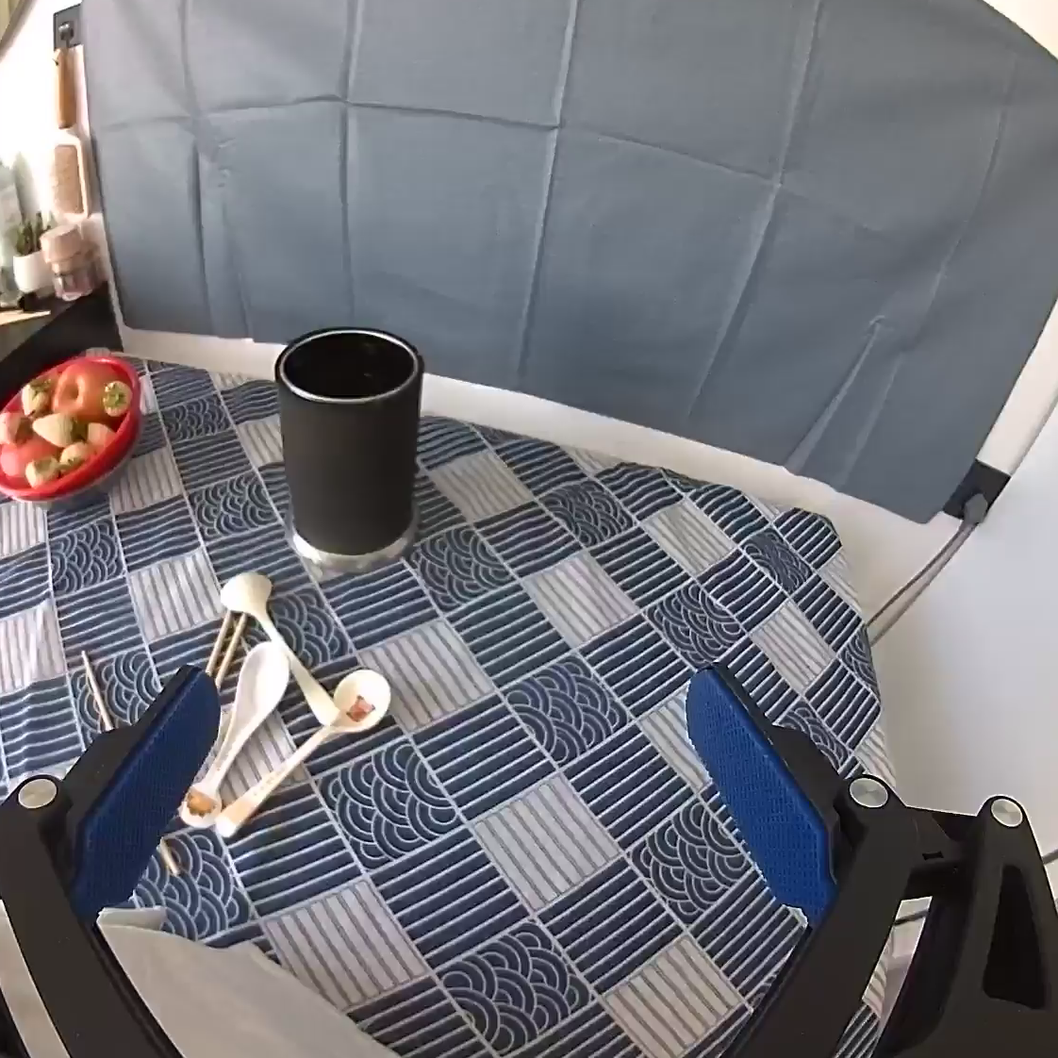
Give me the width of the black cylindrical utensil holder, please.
around 9.6 centimeters
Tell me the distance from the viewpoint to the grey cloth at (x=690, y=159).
around 41.8 centimeters
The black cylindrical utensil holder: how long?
around 19.4 centimeters
